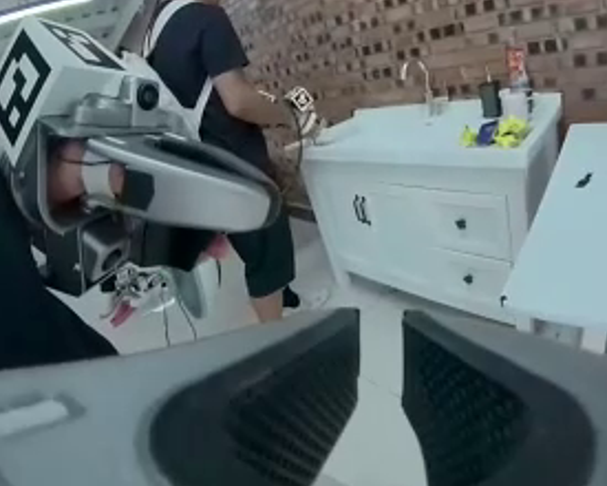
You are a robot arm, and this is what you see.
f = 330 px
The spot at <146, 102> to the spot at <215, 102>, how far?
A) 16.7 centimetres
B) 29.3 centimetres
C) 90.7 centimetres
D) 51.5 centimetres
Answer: C) 90.7 centimetres
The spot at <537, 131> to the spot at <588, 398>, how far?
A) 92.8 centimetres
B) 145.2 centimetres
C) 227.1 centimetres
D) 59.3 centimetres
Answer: A) 92.8 centimetres
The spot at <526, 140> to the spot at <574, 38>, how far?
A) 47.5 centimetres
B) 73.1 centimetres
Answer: A) 47.5 centimetres
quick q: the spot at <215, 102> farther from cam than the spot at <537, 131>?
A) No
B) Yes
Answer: B) Yes
